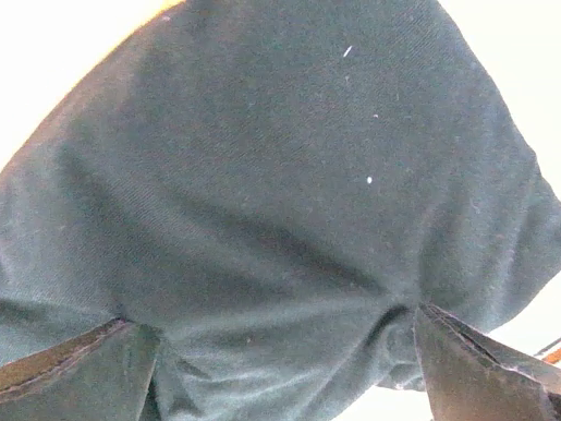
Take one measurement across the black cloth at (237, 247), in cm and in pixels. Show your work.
Actual span ≈ 16.4 cm
Edges: (111, 55), (344, 408)
Span in the image = √((344 - 111)² + (408 - 55)²) = 423 px
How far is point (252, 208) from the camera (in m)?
0.14
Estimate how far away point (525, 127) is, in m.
0.17
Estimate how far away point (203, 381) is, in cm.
16.1
